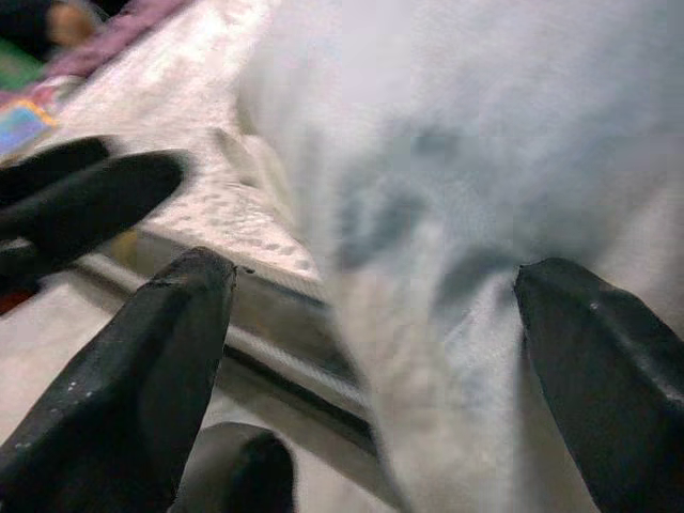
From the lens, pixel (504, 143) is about 9.3 cm away.
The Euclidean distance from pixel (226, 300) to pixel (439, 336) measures 5.4 cm.
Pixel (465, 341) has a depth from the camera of 10.6 cm.
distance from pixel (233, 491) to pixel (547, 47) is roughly 10.8 cm
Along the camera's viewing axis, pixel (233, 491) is 8.7 cm out.
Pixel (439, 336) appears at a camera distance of 11.2 cm.
